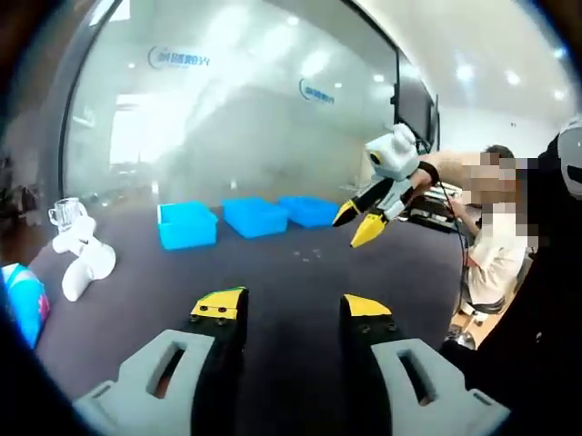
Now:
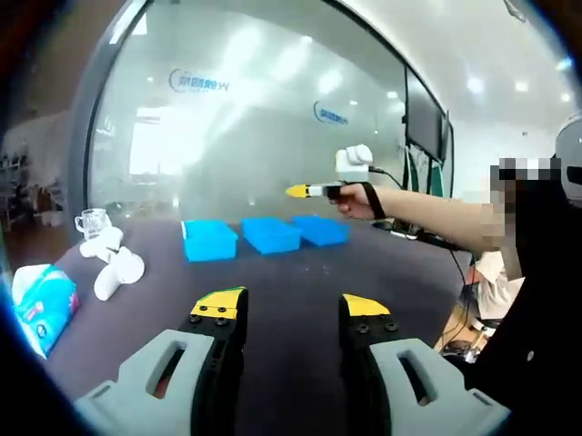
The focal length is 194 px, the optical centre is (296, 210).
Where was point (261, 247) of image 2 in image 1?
[244, 230]
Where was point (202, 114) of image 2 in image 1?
[181, 93]
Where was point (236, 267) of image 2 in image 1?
[218, 254]
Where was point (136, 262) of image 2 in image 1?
[107, 254]
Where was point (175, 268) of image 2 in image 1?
[151, 258]
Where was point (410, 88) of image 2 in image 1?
[401, 71]
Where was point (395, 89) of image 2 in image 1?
[383, 71]
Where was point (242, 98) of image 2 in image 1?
[224, 75]
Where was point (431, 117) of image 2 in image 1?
[421, 100]
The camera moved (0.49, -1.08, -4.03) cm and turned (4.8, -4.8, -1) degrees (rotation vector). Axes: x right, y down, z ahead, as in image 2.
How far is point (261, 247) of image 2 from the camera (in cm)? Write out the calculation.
Match in image 1: (244, 230)
Lens distortion: small
Without the rotation = (244, 230) rotated by (-4.8, 4.8, 1) degrees = (260, 245)
Shift in y = 245 - 247 = -2 px, too small to triangulate
Depth by eye ≈ 44.0 cm
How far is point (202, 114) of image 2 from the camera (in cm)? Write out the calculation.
Match in image 1: (181, 93)
Lens distortion: too large to triangulate
Depth by eye ≈ 55.9 cm
